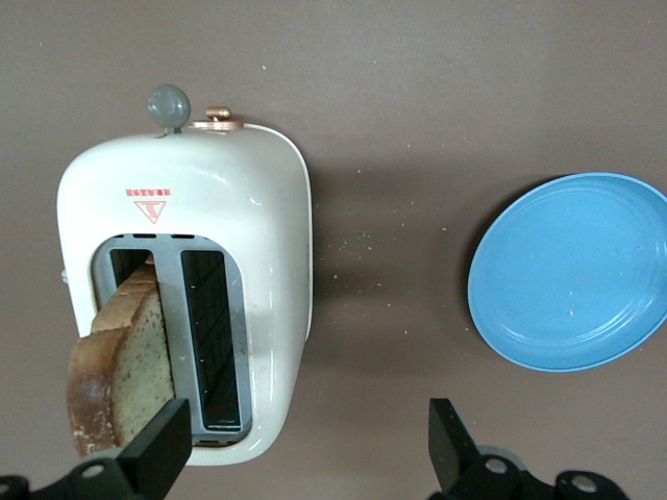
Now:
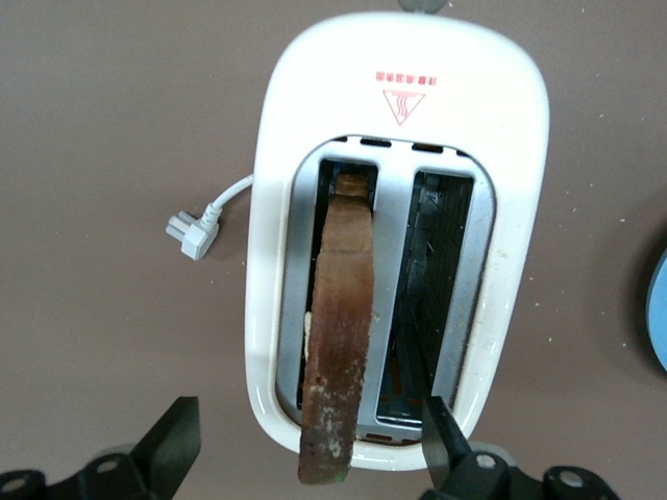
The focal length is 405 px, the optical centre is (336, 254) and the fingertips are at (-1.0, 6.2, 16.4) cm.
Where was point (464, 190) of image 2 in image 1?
[221, 260]
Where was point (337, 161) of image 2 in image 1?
[125, 249]
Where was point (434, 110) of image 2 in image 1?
[176, 211]
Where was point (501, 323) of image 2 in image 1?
[269, 352]
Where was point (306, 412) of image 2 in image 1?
[77, 448]
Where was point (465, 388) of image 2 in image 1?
[255, 401]
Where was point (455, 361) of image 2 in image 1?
[247, 382]
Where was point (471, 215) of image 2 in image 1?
[228, 279]
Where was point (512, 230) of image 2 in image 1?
[255, 288]
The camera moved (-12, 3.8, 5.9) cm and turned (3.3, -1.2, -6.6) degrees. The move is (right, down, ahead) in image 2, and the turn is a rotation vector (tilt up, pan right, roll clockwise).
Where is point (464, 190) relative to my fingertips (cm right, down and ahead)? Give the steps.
Same point in image 1: (221, 260)
Lens distortion: small
With the camera's turn undone = (221, 260) rotated by (-3.3, 1.2, 6.6) degrees = (229, 270)
Parallax in x = 229 − 464 = -235 px
Pixels from centre = 229 − 336 = -107 px
Depth = (focal length × move right − pixels from centre × move ahead) / parallax = (405 × (-12) − (-107) × 5.9) / (-235) = (-4860 − (-631.3)) / (-235) = -4228.7 / (-235) = 18.0 cm
Right of the camera = (x − centre x) × depth / focal length = (464 − 336) × 18.0 / 405 = 5.7 cm
Down from the camera = (y − centre y) × depth / focal length = (190 − 254) × 18.0 / 405 = -2.8 cm
From the fingertips = (right, down, depth) − fingertips = (5.7, -2.8, 18.0) − (-1.0, 6.2, 16.4) = (6.7, -9.0, 1.6) cm
Would closing now pinch that exact spot? no
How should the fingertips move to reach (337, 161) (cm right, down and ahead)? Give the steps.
Same point in image 1: (125, 249)
Lens distortion: small
With the camera's turn undone = (125, 249) rotated by (-3.3, 1.2, 6.6) degrees = (136, 249)
Parallax in x = 136 − 337 = -201 px
Pixels from centre = 136 − 336 = -200 px
Depth = (focal length × move right − pixels from centre × move ahead) / parallax = (405 × (-12) − (-200) × 5.9) / (-201) = (-4860 − (-1180)) / (-201) = -3680 / (-201) = 18.3 cm
Right of the camera = (x − centre x) × depth / focal length = (337 − 336) × 18.3 / 405 = 0.0 cm
Down from the camera = (y − centre y) × depth / focal length = (161 − 254) × 18.3 / 405 = -4.2 cm
From the fingertips = (right, down, depth) − fingertips = (0.0, -4.2, 18.3) − (-1.0, 6.2, 16.4) = (1.0, -10.4, 1.9) cm
Would closing now pinch that exact spot? no
